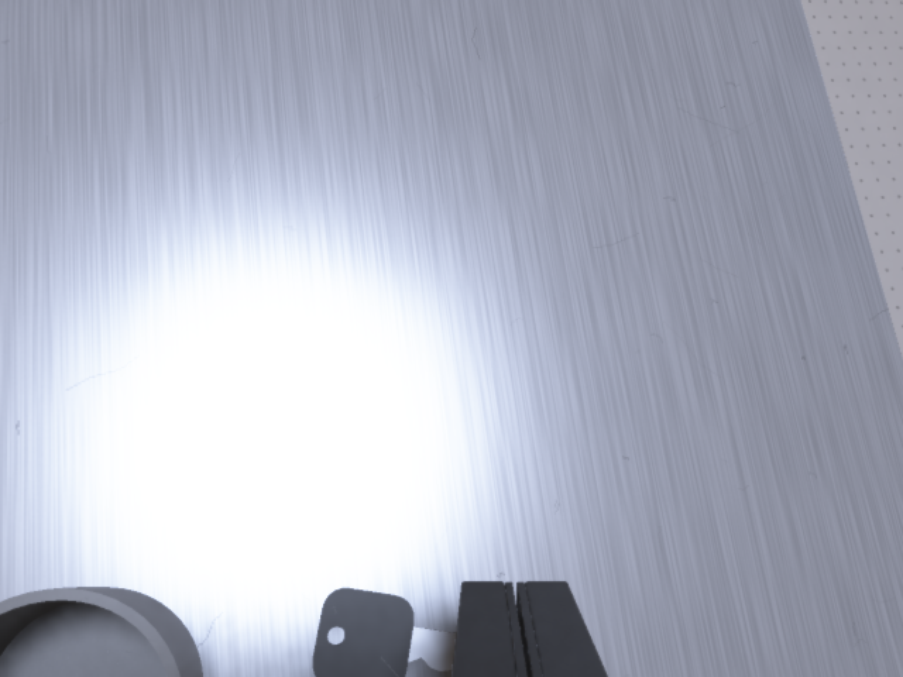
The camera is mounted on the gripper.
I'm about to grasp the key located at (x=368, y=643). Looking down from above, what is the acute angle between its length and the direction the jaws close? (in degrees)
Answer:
9
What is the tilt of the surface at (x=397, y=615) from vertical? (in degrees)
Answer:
90
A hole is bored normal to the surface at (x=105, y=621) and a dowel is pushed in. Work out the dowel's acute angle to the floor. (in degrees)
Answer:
90
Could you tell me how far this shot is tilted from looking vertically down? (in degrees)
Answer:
19
